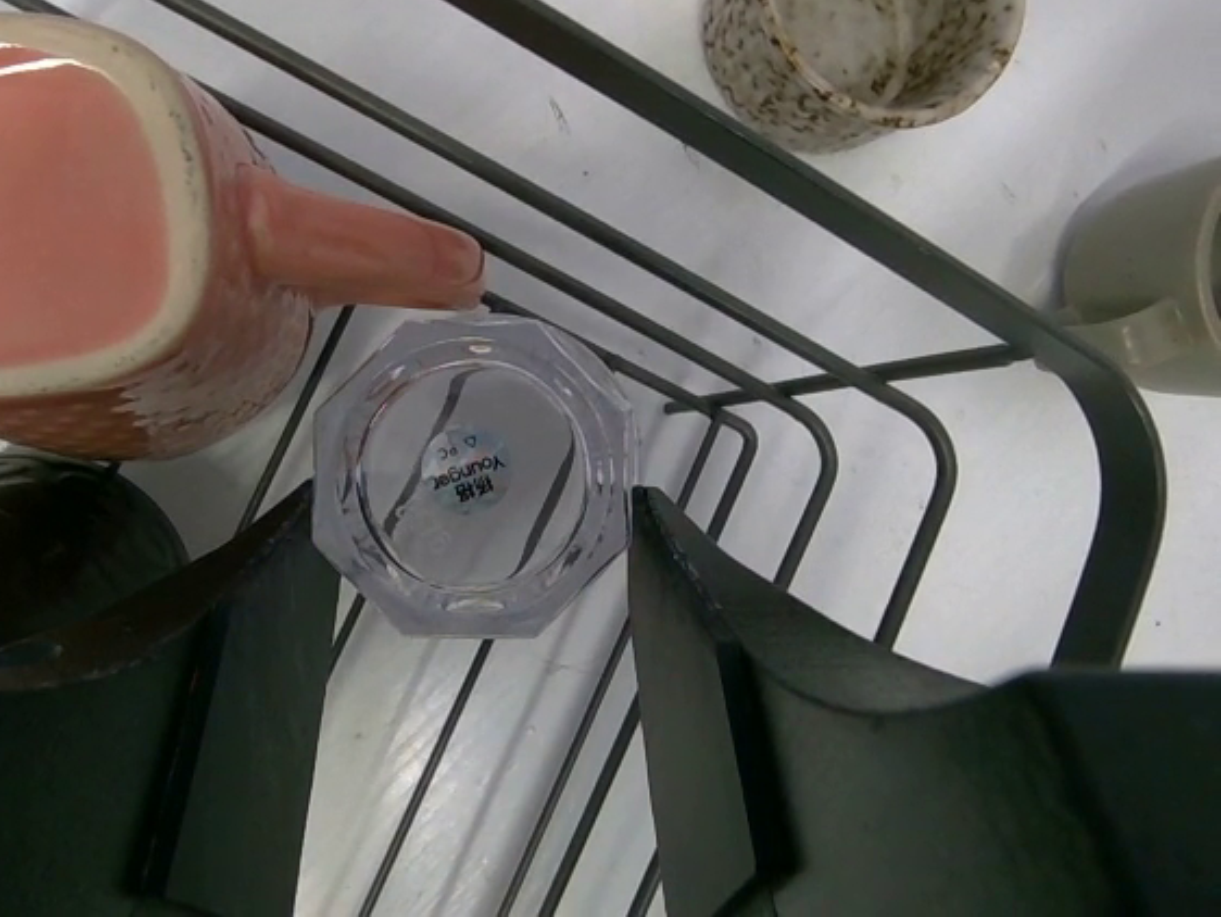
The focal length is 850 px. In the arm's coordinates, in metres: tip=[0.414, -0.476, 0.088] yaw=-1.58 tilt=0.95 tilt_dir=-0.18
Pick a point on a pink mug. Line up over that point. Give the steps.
Pink mug: at (79, 266)
Going straight down, the gripper lands at: (488, 502)
Gap right in the picture ≈ -0.055 m
Gap up in the picture ≈ 0.030 m
Picture right, in the arm's axes = (cos(yaw), sin(yaw)) = (cos(-1.58), sin(-1.58)) = (-0.009, -1.000)
Picture up, in the arm's axes = (-sin(yaw), cos(yaw)) = (1.000, -0.009)
Move = gap right × picture right + gap up × picture up = -0.055 × (-0.009, -1.000) + 0.030 × (1.000, -0.009) = (0.030, 0.055) m
Goal = tip + move = (0.414, -0.476) + (0.030, 0.055) = (0.444, -0.421) m
Distance to move = √(0.030² + 0.055²) = 0.063 m
Lined up to begin with (within 0.02 m)? 0.063 ≥ 0.02, so no
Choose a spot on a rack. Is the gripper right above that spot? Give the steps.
Rack: at (1117, 568)
Going straight down, the gripper lands at: (488, 502)
Gap right in the picture ≈ 0.087 m
Gap up in the picture ≈ -0.007 m
Picture right, in the arm's axes = (cos(yaw), sin(yaw)) = (cos(-1.58), sin(-1.58)) = (-0.009, -1.000)
Picture up, in the arm's axes = (-sin(yaw), cos(yaw)) = (1.000, -0.009)
Move = gap right × picture right + gap up × picture up = 0.087 × (-0.009, -1.000) + (-0.007) × (1.000, -0.009) = (-0.008, -0.087) m
Goal = tip + move = (0.414, -0.476) + (-0.008, -0.087) = (0.406, -0.563) m
Distance to move = √((-0.008)² + (-0.087)²) = 0.087 m
Lined up (within 0.02 m)? 0.087 ≥ 0.02, so no
